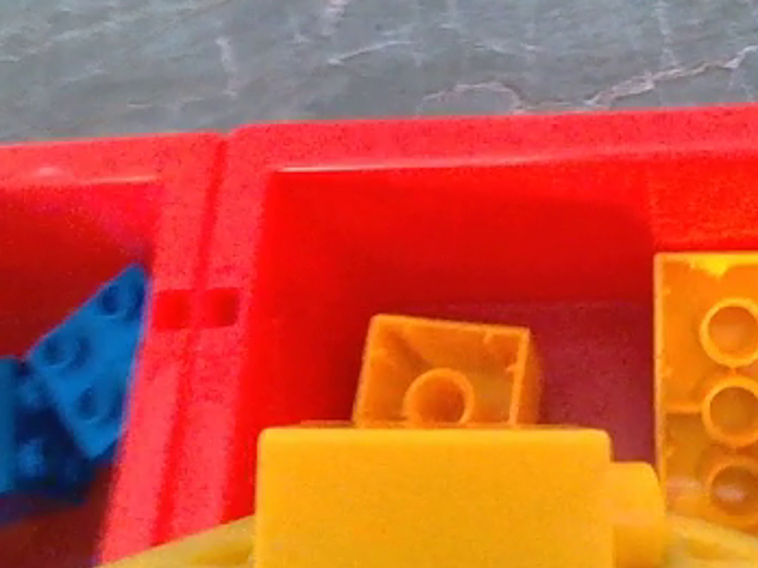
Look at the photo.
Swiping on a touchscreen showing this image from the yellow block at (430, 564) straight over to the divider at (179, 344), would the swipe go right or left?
left
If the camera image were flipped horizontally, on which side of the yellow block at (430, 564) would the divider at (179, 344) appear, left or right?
right
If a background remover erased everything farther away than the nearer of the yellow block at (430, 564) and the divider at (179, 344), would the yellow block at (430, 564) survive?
yes
